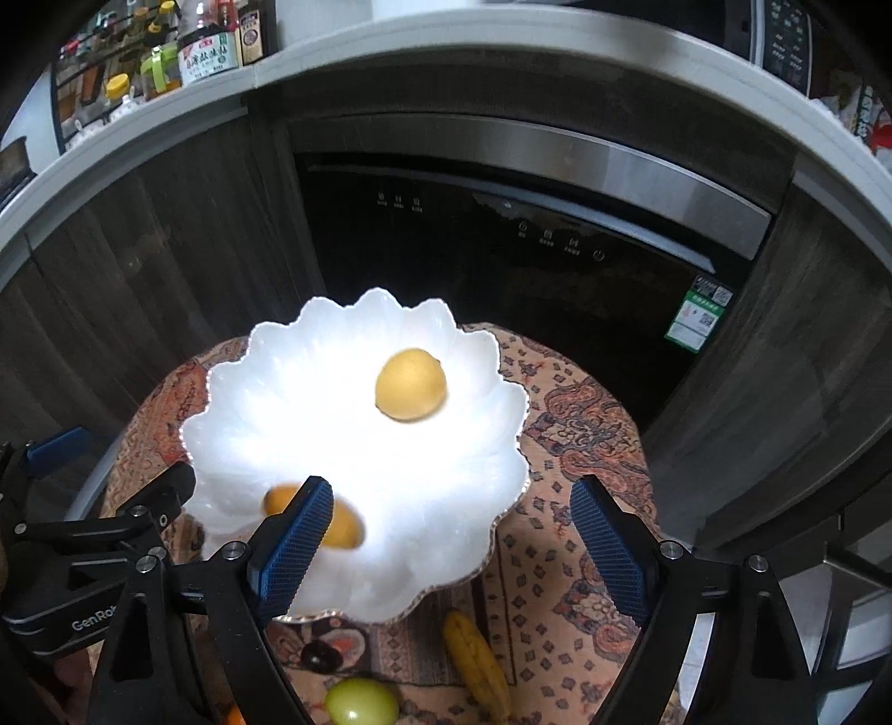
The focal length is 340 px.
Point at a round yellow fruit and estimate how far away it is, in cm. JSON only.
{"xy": [410, 388], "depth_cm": 26.8}
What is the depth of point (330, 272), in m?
0.558
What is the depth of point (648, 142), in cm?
19.4
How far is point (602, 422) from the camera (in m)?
0.306
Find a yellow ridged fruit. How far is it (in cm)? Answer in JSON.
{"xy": [478, 668], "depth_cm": 16.3}
